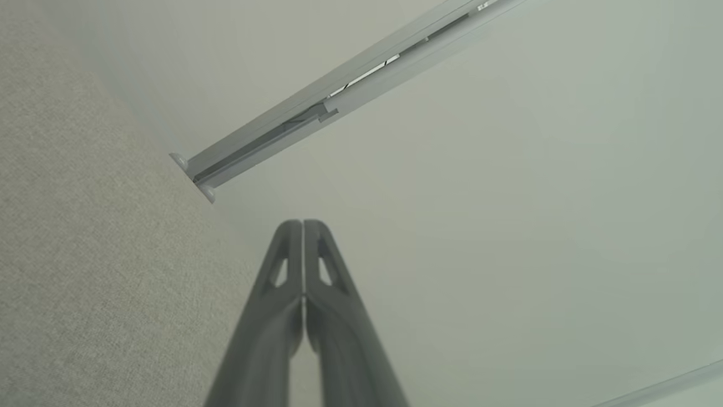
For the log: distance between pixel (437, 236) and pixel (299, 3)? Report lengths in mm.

Roughly 458 mm.

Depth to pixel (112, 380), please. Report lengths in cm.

Roughly 20.2 cm.

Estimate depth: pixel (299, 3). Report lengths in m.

Roughly 0.554 m.

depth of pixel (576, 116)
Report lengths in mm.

Roughly 695 mm.

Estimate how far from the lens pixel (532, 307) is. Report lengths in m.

Roughly 0.877 m.

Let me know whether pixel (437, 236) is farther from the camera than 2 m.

No.

